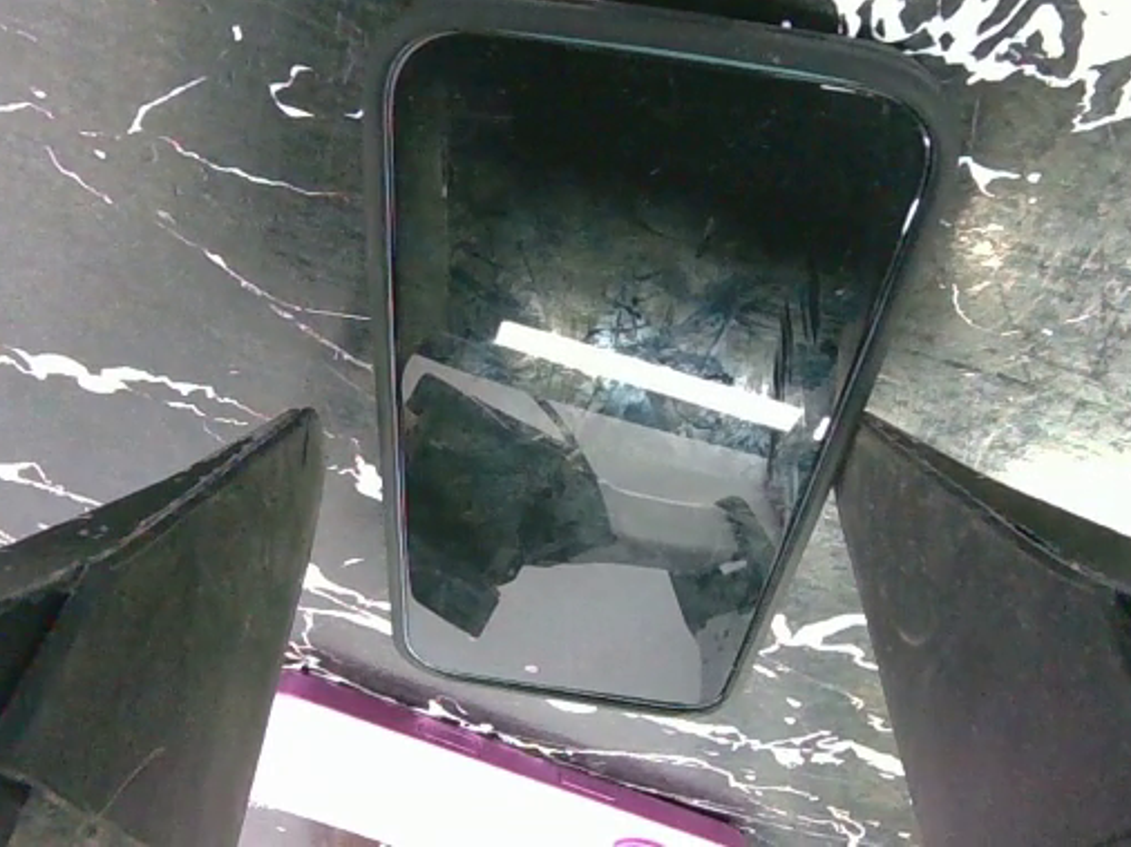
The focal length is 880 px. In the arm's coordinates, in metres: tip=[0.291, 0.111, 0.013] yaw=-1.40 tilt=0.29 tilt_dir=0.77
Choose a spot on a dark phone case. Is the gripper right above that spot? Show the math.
Dark phone case: pixel (477, 10)
Going straight down, the gripper lands at: (577, 433)
Offset right in the image ≈ -0.010 m
Offset up in the image ≈ 0.071 m
Image right, in the arm's axes = (cos(yaw), sin(yaw)) = (cos(-1.40), sin(-1.40)) = (0.170, -0.985)
Image up, in the arm's axes = (-sin(yaw), cos(yaw)) = (0.985, 0.170)
Move = offset right · image right + offset up · image up = -0.010 · (0.170, -0.985) + 0.071 · (0.985, 0.170) = (0.068, 0.022) m
Goal = tip + move = (0.291, 0.111) + (0.068, 0.022) = (0.359, 0.133) m
Length of the move = √(0.068² + 0.022²) = 0.071 m
Lined up (within 0.02 m)? 0.071 ≥ 0.02, so no
